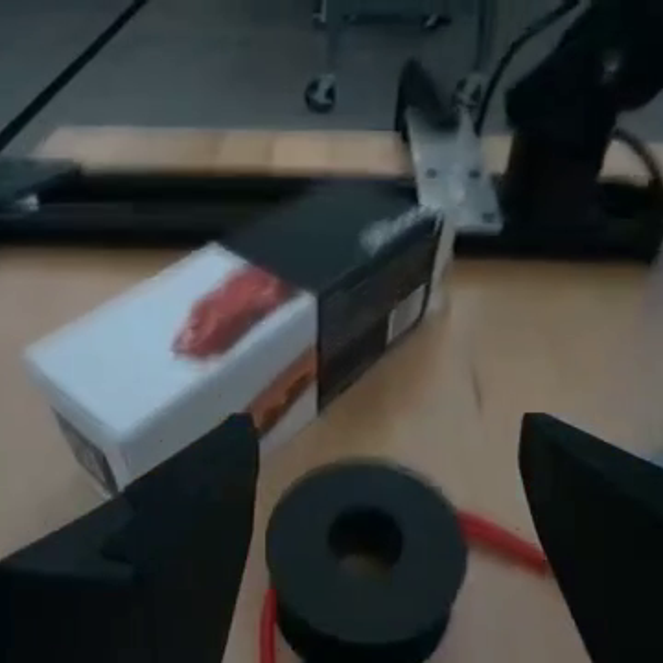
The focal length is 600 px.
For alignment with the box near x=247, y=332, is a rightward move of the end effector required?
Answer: No.
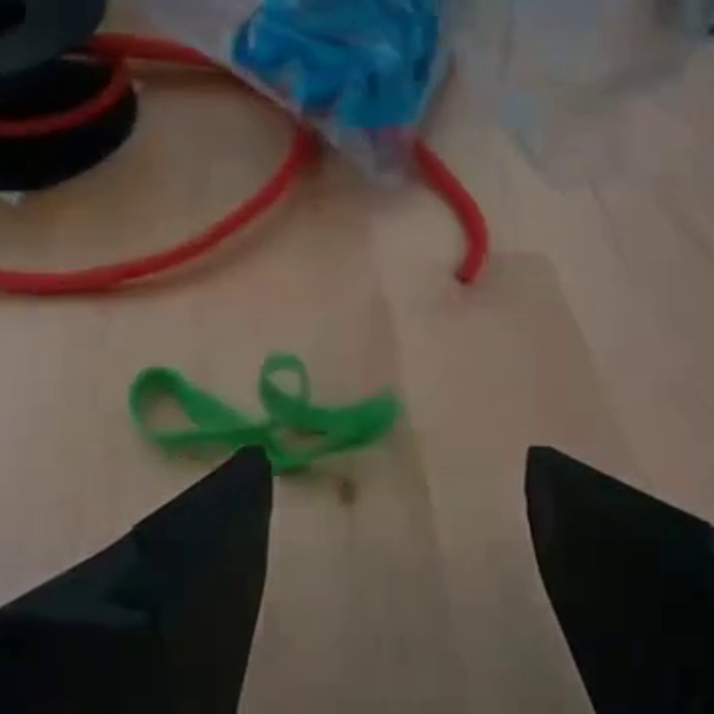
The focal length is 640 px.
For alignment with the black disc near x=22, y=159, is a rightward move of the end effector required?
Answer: No.
